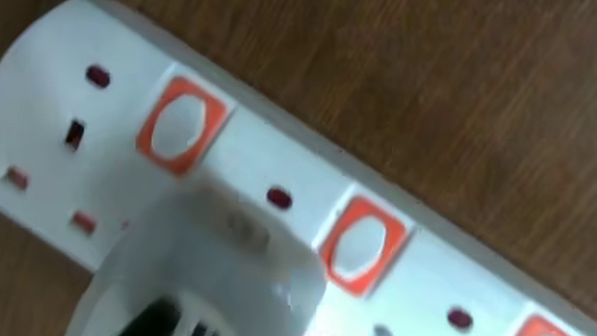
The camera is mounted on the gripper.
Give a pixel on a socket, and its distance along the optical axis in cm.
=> (x=37, y=128), 15.4 centimetres
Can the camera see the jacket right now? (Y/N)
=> N
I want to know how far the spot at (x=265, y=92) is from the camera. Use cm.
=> about 15.9 centimetres
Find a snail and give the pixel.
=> not in view
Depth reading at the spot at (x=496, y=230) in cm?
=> about 14.9 centimetres
